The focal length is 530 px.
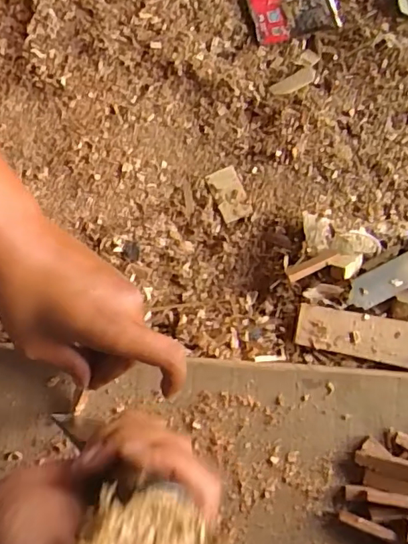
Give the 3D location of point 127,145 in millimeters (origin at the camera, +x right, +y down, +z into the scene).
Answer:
(-70, -116, 480)

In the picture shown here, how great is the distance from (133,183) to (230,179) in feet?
0.29

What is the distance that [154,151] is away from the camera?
48.3 centimetres

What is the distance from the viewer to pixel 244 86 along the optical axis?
48.9cm

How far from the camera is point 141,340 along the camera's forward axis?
318mm

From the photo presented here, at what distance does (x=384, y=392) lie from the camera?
0.41 m

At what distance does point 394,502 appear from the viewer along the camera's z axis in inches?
15.13

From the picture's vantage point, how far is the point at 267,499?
1.311 feet

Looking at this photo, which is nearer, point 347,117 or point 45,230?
point 45,230

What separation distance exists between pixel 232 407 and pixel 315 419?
6.5 centimetres

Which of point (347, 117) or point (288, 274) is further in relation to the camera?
point (347, 117)

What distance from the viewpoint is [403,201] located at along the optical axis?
1.561ft

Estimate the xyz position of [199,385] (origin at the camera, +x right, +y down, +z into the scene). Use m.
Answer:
(-0.003, 0.087, 0.406)

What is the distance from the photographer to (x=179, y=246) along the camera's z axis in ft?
1.53

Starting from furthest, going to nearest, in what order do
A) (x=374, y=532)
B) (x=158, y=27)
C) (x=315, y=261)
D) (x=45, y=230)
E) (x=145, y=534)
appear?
(x=158, y=27) → (x=315, y=261) → (x=374, y=532) → (x=45, y=230) → (x=145, y=534)

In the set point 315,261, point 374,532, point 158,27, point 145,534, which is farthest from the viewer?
point 158,27

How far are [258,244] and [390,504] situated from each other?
226 mm

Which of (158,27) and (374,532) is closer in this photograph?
(374,532)

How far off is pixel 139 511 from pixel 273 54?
0.43 meters

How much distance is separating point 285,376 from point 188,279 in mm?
120

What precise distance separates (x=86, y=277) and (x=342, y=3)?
388mm

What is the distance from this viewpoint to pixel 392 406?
409mm

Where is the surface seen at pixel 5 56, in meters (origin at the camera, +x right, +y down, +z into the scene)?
(-0.179, -0.194, 0.470)
